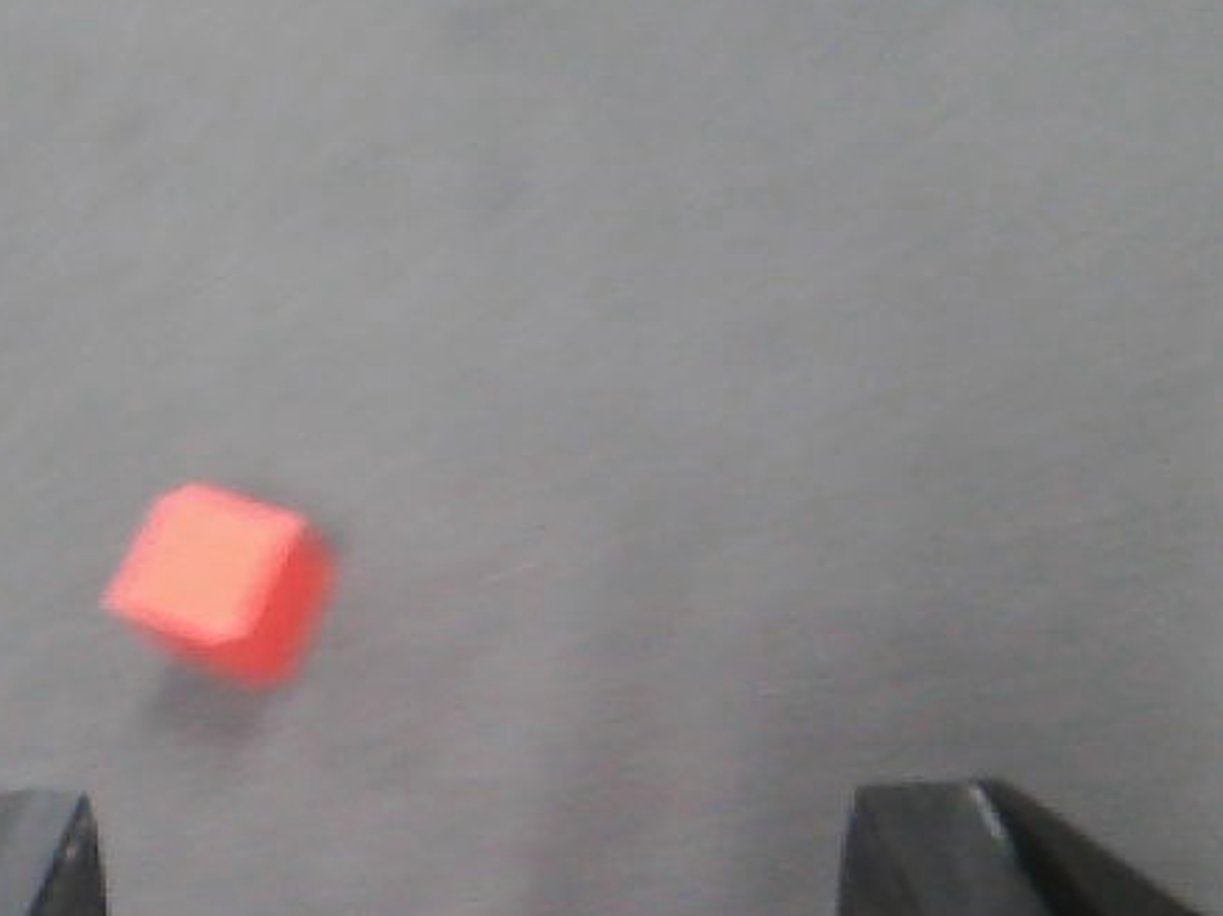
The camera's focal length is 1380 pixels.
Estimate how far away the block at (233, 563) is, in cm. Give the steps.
Physical span ≈ 4.4 cm
Opposite edges: (187, 656), (263, 504)
Span in pixels = sqrt((263 - 187)^2 + (656 - 504)^2) = 170 px
Distance = focal length * physical span / span in pixels = 1380 * 4.4 / 170 = 35.7 cm
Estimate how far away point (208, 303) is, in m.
0.427
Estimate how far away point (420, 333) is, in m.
0.408
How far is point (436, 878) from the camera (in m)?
0.334
